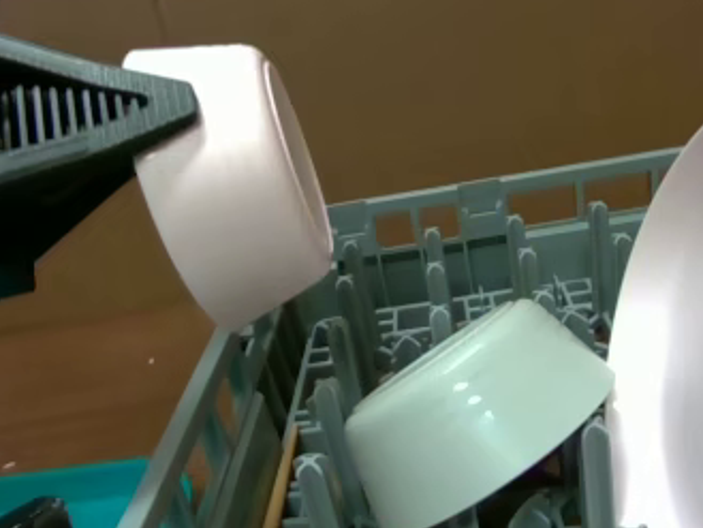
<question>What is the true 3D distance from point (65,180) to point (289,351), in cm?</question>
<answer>Roughly 24.7 centimeters.</answer>
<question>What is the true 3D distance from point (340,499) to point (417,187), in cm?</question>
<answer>Roughly 33.3 centimeters.</answer>
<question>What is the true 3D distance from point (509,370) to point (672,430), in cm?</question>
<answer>Roughly 7.9 centimeters.</answer>
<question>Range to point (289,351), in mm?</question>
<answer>Roughly 448 millimeters.</answer>
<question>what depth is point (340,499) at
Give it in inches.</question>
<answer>Roughly 12.6 inches.</answer>
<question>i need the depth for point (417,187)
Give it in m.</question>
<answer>Roughly 0.595 meters.</answer>
